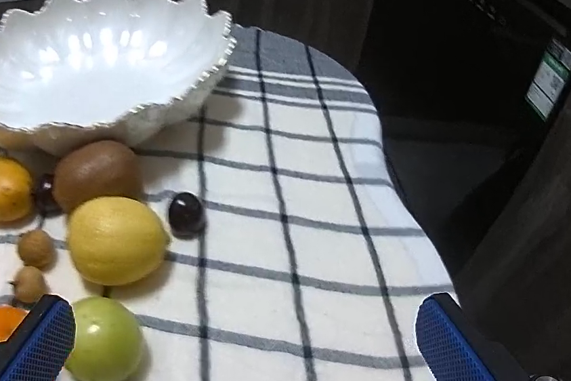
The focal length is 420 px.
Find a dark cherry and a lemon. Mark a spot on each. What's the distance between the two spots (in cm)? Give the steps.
Dark cherry: pixel (187, 211), depth ≈ 27.8 cm
Lemon: pixel (116, 239), depth ≈ 22.4 cm
Gap across the image ≈ 3.6 cm
Depth gap = 27.8 − 22.4 = 5.4 cm
Straight-line distance = √(gap across the image² + depth gap²) = √(3.6² + 5.4²) = 6.5 cm
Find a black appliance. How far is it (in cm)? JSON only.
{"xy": [477, 40], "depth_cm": 49.4}
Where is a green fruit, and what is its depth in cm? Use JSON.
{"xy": [108, 346], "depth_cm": 18.1}
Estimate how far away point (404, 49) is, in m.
0.727
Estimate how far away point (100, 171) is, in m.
0.264
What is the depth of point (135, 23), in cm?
45.8
